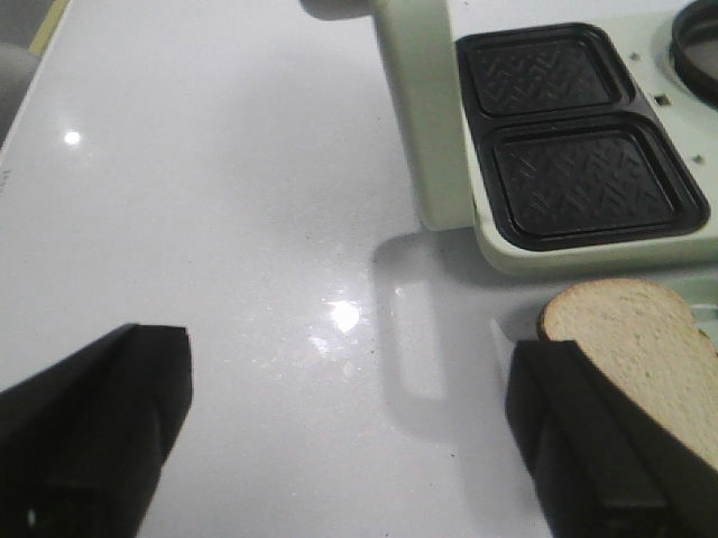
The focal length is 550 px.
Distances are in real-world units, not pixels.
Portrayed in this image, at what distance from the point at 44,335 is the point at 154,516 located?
17.1 centimetres

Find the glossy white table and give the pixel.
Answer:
(224, 224)

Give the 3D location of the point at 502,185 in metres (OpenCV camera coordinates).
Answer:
(0.102, -0.044, 0.397)

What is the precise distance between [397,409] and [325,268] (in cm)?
12.7

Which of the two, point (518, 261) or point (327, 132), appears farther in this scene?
point (327, 132)

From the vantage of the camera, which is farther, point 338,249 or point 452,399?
point 338,249

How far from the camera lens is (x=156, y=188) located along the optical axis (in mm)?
506

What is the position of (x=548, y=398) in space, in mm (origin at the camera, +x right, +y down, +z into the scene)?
(31, 25, 91)

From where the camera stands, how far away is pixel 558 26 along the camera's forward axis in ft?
1.600

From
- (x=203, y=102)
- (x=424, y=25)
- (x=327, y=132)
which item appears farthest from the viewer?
(x=203, y=102)

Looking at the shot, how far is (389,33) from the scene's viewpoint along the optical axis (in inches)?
9.08

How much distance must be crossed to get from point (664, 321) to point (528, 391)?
1.027ft

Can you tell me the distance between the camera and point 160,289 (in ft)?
1.438

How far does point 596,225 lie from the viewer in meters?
0.367

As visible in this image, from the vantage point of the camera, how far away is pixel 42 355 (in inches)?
16.19

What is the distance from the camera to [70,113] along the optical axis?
0.582 m

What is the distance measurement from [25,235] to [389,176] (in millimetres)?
322

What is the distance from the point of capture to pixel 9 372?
40.5cm
